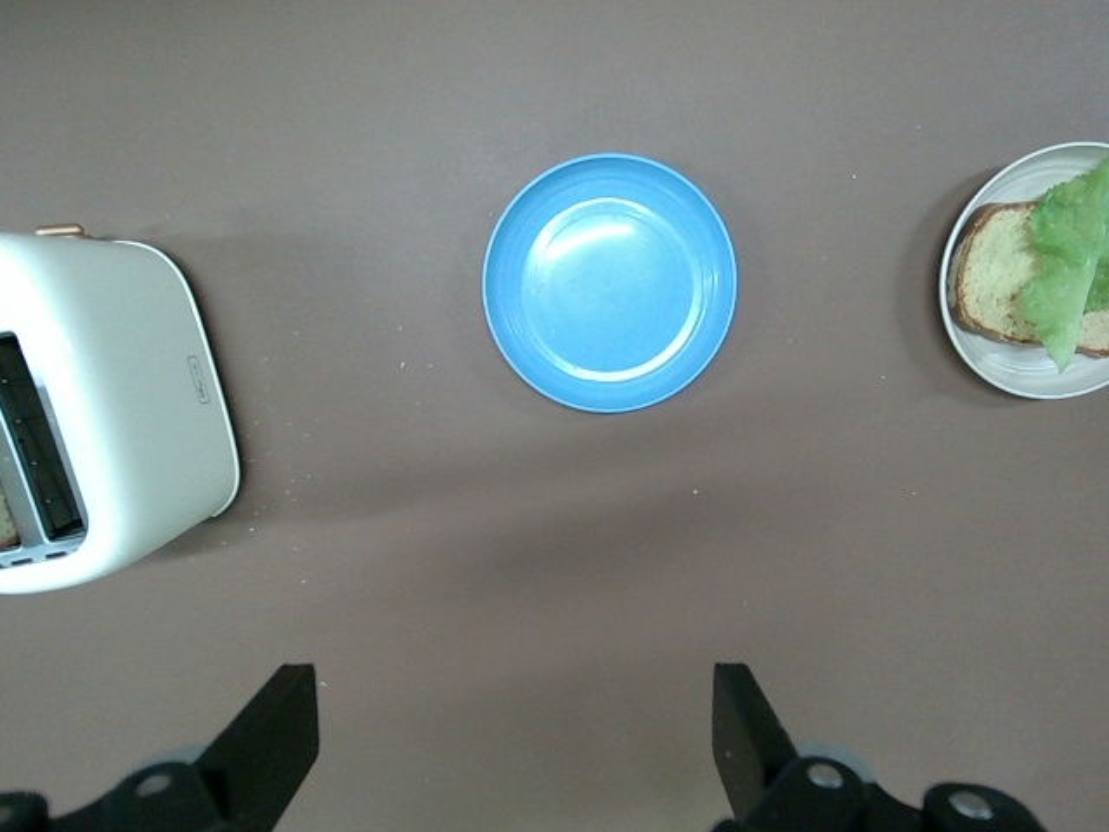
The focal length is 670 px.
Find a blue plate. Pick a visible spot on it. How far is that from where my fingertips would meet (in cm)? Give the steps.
Where the fingertips would meet: at (518, 677), depth ≈ 16.4 cm
Blue plate: at (610, 286), depth ≈ 54.0 cm
Forward = object depth - fingertip depth = 54.0 - 16.4 = 37.6 cm
Right of the fingertips ≈ 5.1 cm
Down from the fingertips ≈ -17.2 cm
Straight-line distance = √(forward² + right² + down²) = √(37.6² + 5.1² + (-17.2)²) = 41.7 cm
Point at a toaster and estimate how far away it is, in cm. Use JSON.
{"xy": [116, 442], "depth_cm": 41.6}
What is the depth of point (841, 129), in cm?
52.9
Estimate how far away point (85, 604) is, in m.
0.595
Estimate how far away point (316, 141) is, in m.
0.525
